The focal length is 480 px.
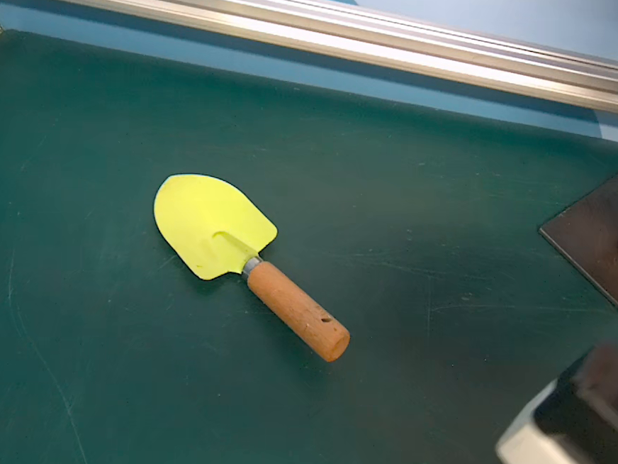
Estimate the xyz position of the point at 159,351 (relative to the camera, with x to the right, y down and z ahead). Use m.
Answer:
(-0.095, 0.071, 0.301)

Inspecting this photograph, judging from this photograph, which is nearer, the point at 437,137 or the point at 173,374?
the point at 173,374

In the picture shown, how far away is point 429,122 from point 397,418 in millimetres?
274

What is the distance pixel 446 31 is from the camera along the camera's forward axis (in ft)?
1.333

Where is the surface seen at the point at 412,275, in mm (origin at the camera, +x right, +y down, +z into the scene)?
(78, 32, 363)

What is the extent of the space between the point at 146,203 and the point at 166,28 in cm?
17.8

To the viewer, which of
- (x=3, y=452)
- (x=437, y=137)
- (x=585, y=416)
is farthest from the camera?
(x=437, y=137)

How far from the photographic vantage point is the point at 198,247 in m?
0.341

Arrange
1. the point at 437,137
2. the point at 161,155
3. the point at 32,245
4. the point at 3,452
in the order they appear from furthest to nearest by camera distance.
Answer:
the point at 437,137, the point at 161,155, the point at 32,245, the point at 3,452

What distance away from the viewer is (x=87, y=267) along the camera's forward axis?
32.5 cm

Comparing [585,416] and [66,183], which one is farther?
[66,183]

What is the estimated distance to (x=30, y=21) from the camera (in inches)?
17.82

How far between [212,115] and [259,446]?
0.266 metres

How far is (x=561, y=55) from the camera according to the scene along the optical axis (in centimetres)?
41.8

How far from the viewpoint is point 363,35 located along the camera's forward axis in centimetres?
39.9

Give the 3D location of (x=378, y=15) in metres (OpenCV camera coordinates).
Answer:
(0.058, -0.170, 0.402)

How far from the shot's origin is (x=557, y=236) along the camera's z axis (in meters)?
0.405

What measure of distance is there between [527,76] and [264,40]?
23.1 cm

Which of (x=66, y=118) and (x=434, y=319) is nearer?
(x=434, y=319)

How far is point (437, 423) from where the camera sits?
11.95 inches

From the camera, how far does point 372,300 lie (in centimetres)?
34.5

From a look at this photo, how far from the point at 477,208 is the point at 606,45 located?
0.193m

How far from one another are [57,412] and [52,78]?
0.285 metres
